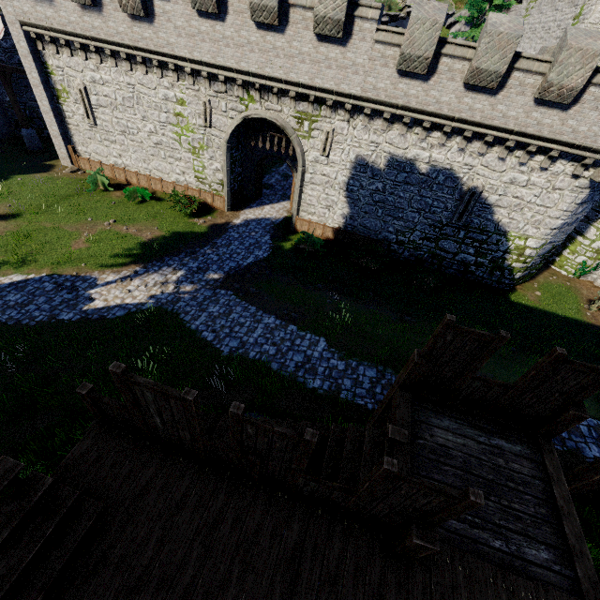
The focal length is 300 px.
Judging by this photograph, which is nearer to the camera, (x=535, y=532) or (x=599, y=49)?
(x=535, y=532)

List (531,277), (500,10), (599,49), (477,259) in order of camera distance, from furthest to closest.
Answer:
(500,10)
(531,277)
(477,259)
(599,49)

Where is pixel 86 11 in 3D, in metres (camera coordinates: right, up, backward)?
(-11.24, 15.19, -15.80)

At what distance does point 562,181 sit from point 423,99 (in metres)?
8.09

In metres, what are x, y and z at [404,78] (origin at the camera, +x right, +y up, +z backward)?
(4.80, 10.19, -13.78)

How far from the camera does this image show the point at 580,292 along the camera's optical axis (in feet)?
66.5

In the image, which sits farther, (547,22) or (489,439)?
(547,22)

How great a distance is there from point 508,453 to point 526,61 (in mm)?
15241

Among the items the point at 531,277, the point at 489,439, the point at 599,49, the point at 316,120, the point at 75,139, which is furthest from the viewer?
the point at 75,139

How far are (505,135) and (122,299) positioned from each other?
19.7 meters

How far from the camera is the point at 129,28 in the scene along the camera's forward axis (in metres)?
15.7

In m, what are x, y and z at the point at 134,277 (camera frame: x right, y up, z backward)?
(-8.48, 1.13, -15.38)

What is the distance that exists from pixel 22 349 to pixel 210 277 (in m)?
8.15

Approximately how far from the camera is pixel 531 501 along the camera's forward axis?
217 inches

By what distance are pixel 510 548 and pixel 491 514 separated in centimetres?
48

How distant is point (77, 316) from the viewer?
1316cm

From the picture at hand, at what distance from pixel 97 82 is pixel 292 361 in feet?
69.3

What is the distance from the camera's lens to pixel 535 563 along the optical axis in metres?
4.85

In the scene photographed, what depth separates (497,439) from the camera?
6.30 meters

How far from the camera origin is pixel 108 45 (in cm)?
1666

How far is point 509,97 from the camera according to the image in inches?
518

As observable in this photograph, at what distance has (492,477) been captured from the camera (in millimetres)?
5715

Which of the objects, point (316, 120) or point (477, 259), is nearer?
point (316, 120)
